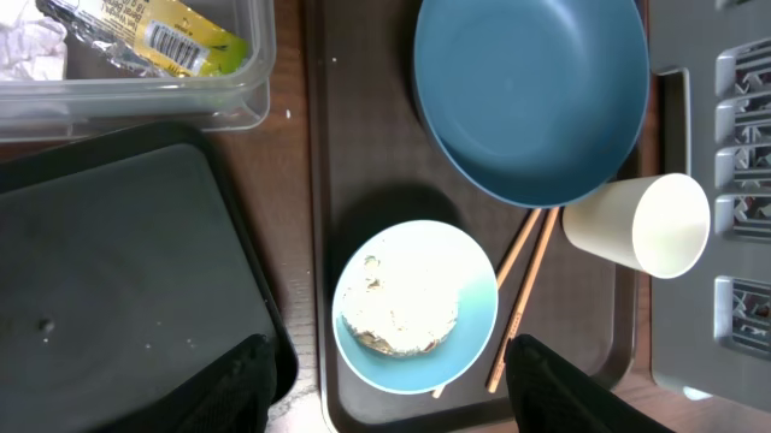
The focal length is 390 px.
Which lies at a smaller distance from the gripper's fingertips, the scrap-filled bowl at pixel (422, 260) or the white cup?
The scrap-filled bowl
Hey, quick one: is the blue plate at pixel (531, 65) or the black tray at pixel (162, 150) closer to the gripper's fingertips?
The black tray
